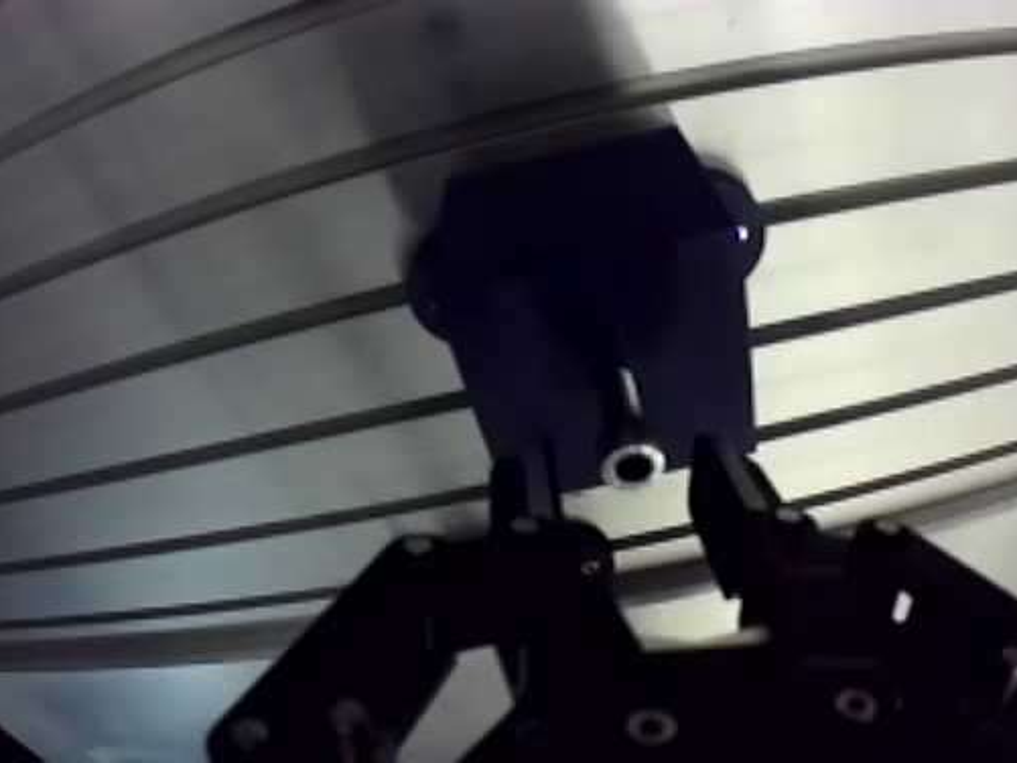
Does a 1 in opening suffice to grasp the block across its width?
No.
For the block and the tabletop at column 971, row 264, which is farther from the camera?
The tabletop.
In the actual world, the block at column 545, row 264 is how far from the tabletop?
Approx. 7.3 in.
